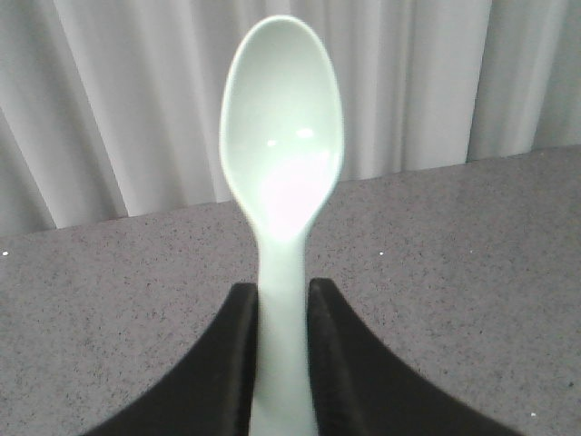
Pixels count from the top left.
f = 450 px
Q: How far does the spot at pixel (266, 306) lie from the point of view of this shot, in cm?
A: Approximately 11.2 cm.
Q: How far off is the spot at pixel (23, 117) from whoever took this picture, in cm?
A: Approximately 64.3 cm.
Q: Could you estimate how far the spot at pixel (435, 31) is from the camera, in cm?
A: Approximately 66.9 cm.
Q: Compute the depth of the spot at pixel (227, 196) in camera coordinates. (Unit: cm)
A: Approximately 75.5 cm.
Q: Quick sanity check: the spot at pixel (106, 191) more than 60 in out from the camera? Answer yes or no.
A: No.
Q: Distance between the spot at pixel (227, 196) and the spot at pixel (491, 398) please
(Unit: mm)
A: Approximately 472 mm.
